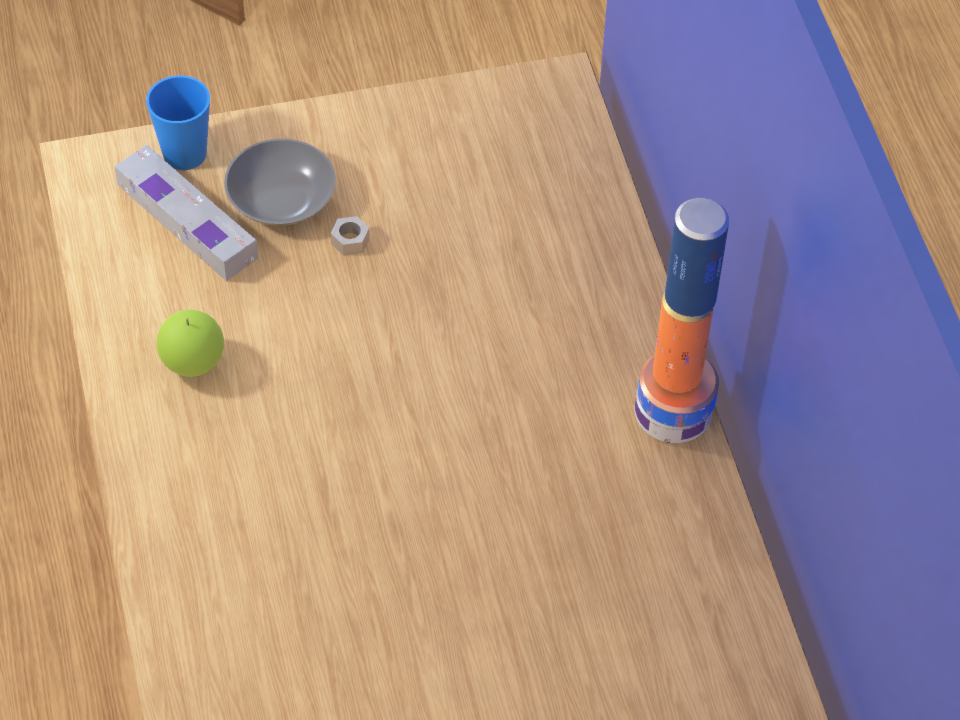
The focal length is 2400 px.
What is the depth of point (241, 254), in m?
2.706
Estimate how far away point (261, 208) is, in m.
2.776
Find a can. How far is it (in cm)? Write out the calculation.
Location: (696, 257)
Edge pixels: (670, 253), (722, 261)
Apparent span = √((722 − 670)² + (261 − 253)²) = 53 px
Actual span ≈ 5.1 cm
Depth = focal length × actual span / apparent span = 2400 × 5.1 / 53 = 230.9 cm
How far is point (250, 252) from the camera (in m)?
2.717
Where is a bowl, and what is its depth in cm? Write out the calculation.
Location: (280, 181)
Edge pixels: (224, 182), (335, 182)
Apparent span = 335 − 224 = 111 px
Actual span ≈ 12.8 cm
Depth = focal length × actual span / apparent span = 2400 × 12.8 / 111 = 276.8 cm
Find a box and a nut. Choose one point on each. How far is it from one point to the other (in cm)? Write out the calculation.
Box: pixel (186, 212), depth ≈ 273.1 cm
Nut: pixel (347, 228), depth ≈ 275.5 cm
Difference across the image ≈ 18.2 cm
Depth difference = 275.5 − 273.1 = 2.4 cm
Straight-line distance = √(difference across the image² + depth difference²) = √(18.2² + 2.4²) = 18.4 cm
